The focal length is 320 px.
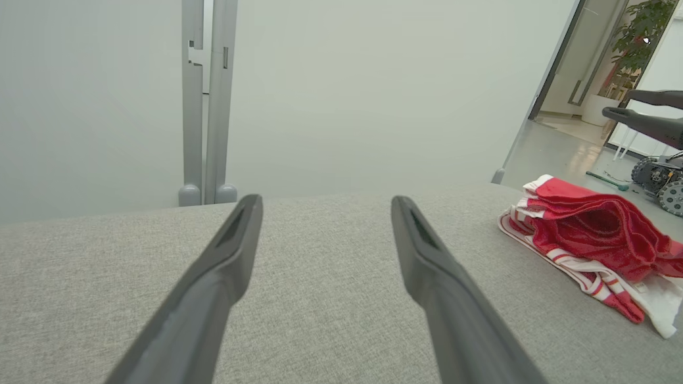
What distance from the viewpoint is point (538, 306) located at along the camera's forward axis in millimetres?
295

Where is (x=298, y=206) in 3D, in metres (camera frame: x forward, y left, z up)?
(0.385, 0.050, -0.017)

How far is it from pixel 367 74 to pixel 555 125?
4228 mm

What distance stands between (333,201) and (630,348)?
31.4 centimetres

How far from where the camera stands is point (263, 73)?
1.909 ft

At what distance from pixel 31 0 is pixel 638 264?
0.777 metres

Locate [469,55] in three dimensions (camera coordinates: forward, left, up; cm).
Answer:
(82.2, -32.5, 34.6)

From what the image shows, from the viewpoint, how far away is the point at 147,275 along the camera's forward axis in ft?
0.746

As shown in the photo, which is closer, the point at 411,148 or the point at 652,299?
the point at 652,299

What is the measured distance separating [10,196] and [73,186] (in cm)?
9.1

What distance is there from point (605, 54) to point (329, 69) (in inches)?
186.02

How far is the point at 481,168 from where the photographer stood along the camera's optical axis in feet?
3.555

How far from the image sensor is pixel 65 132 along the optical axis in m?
0.468

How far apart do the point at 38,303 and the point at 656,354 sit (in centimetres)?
47.8

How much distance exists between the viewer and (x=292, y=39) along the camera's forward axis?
57.8 cm

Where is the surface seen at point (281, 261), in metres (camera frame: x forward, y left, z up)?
(0.274, 0.051, -0.059)

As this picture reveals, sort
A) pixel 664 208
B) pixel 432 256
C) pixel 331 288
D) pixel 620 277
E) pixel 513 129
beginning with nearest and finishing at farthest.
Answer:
pixel 432 256
pixel 331 288
pixel 620 277
pixel 513 129
pixel 664 208

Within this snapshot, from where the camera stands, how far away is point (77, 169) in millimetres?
500

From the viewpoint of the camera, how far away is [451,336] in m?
0.067

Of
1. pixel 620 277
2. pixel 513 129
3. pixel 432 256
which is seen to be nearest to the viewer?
pixel 432 256

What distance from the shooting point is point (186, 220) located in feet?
1.018

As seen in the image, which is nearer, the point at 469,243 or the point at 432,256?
the point at 432,256

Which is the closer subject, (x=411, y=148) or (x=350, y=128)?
(x=350, y=128)
